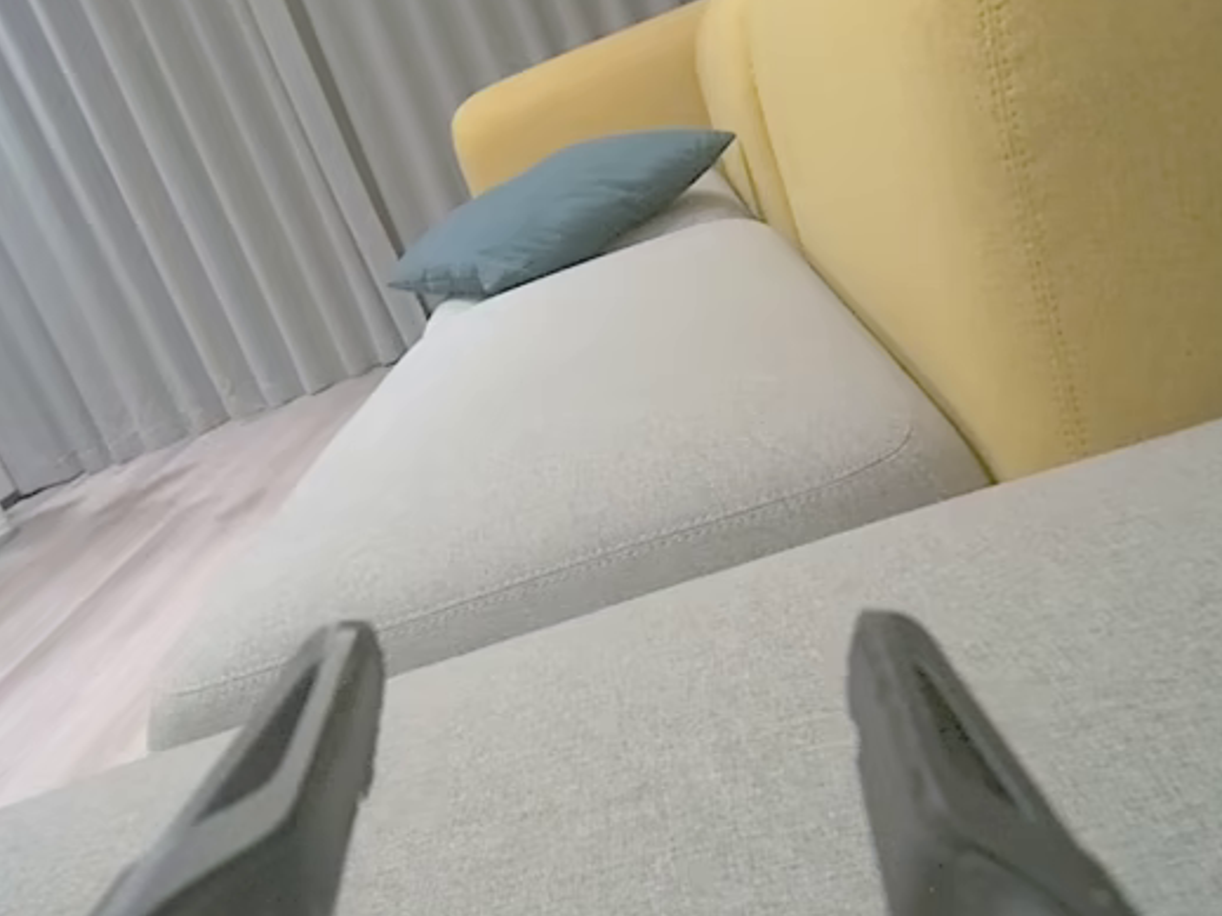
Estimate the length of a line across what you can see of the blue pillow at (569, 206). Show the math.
Physical size ≈ 53.2 cm
Edges: (412, 291), (709, 132)
Apparent size = √((709 - 412)² + (291 - 132)²) = 337 px
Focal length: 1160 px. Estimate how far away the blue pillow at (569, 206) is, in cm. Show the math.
Depth = focal length · physical size / apparent size = 1160 · 53.2 / 337 = 183.1 cm
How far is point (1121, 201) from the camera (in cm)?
53.8
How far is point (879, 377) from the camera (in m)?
0.78
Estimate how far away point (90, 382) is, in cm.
398.8
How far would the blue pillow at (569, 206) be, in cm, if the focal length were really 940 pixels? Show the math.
Depth = focal length · physical size / apparent size = 940 · 53.2 / 337 = 148.4 cm
